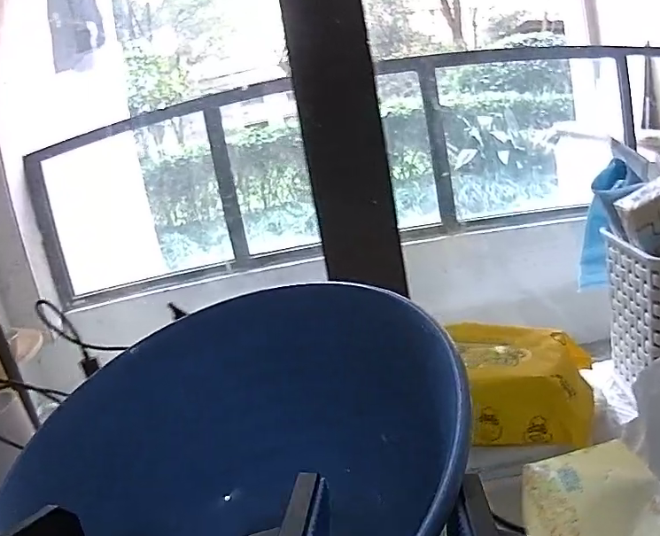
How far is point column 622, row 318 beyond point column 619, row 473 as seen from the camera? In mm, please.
Looks like 141mm.
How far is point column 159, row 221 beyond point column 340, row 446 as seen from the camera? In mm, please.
Looks like 1800mm.
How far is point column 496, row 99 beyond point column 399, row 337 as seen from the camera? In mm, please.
Looks like 1724mm.
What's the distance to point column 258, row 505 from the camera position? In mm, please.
It's about 197mm away.
